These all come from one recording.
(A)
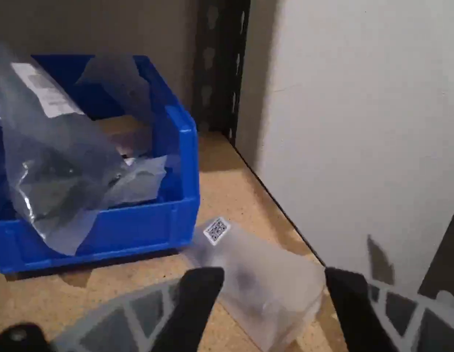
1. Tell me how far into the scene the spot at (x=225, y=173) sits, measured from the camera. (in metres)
0.302 m.
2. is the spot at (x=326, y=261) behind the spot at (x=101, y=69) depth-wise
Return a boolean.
True
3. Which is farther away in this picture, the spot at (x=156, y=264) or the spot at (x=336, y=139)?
I'd go with the spot at (x=336, y=139).
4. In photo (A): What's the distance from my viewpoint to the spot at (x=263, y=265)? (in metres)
Depth: 0.180 m.
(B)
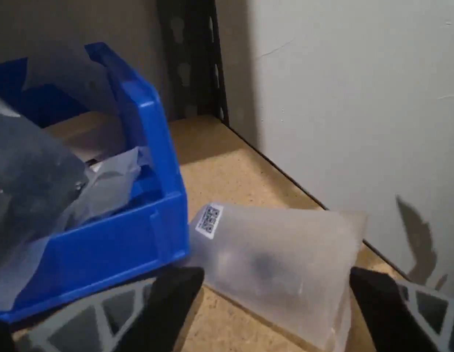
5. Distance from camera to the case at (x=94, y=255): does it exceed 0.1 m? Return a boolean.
True
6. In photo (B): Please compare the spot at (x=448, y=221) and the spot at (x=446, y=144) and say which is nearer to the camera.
I'd say the spot at (x=446, y=144).
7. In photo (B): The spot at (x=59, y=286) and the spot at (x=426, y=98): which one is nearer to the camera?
The spot at (x=59, y=286) is closest.
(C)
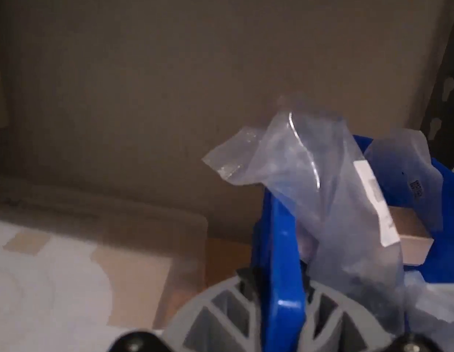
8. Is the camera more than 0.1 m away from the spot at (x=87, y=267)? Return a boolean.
True
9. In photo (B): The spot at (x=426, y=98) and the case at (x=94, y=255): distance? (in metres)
Straight line: 0.487 m.
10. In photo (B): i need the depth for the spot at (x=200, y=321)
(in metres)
Roughly 0.131 m.
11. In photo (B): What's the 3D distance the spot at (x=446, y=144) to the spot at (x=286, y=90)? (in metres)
0.327 m or so.
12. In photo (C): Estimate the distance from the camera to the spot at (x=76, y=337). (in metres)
Maybe 0.157 m.
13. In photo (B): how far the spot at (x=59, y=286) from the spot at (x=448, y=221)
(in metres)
Somewhere around 0.702 m.
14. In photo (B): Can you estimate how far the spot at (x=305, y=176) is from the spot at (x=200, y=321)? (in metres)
Close to 0.335 m.
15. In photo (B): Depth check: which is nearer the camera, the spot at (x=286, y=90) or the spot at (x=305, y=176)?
The spot at (x=286, y=90) is closer to the camera.
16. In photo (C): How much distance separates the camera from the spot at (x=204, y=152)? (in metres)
Its depth is about 0.351 m.
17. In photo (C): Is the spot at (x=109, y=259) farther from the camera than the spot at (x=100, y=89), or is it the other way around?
The spot at (x=100, y=89), I'd say.
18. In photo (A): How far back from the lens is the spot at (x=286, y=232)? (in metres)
Roughly 0.234 m.
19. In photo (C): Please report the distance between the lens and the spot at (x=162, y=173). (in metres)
Roughly 0.361 m from the viewpoint.
